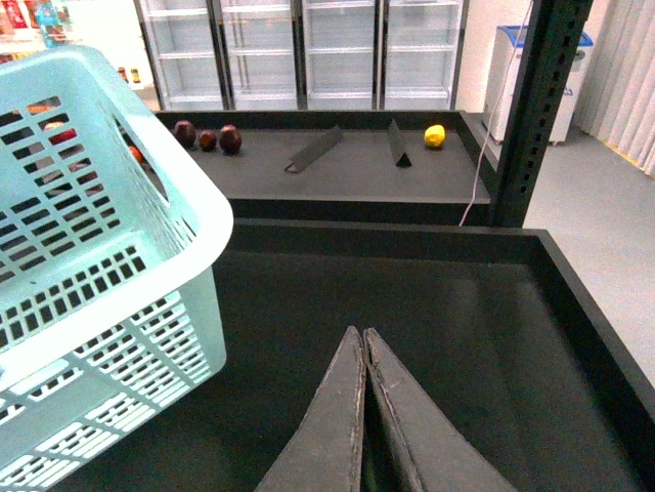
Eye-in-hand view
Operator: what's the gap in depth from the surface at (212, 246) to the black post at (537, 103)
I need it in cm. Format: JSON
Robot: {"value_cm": 48.7}
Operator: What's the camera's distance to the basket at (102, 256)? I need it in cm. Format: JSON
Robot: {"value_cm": 42.6}
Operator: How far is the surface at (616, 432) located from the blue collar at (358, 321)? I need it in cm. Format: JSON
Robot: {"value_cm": null}
